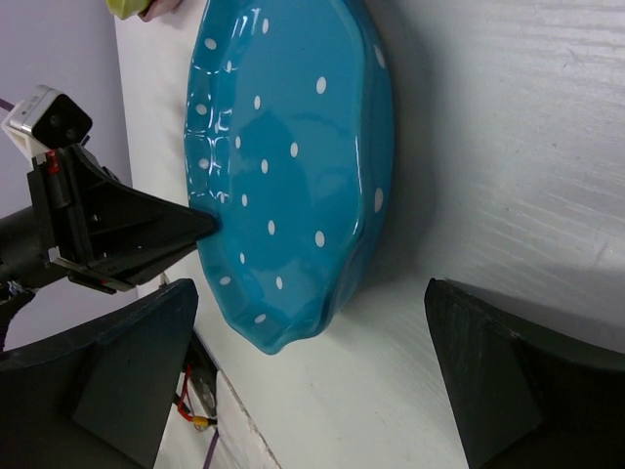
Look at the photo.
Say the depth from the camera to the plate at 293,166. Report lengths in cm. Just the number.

19.3

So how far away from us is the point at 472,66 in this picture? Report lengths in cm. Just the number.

12.1

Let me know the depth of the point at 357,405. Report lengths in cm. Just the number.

20.8

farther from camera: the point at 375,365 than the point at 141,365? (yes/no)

yes

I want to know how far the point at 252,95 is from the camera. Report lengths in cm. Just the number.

21.8

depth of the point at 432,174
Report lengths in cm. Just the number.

14.1

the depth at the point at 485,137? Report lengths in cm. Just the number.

12.2

